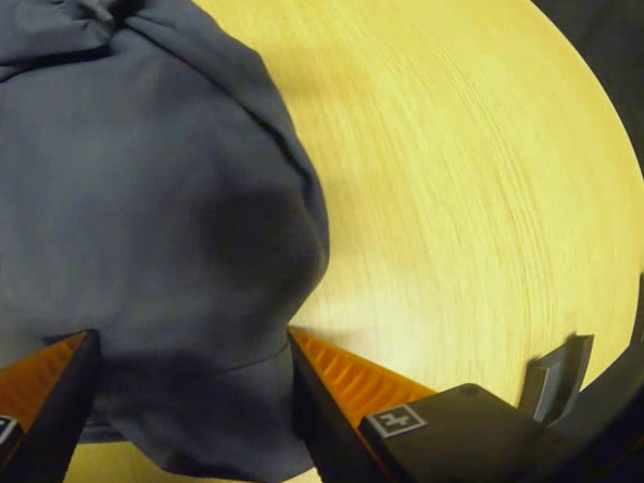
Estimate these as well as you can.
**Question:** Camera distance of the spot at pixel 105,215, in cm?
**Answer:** 14.0 cm

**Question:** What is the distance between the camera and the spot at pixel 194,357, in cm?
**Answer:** 13.4 cm

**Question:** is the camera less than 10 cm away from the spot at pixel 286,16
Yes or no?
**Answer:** no

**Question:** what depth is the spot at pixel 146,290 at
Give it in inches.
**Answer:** 5.4 in

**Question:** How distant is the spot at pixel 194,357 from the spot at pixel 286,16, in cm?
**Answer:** 23.8 cm

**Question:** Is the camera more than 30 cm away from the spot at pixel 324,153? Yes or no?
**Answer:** no

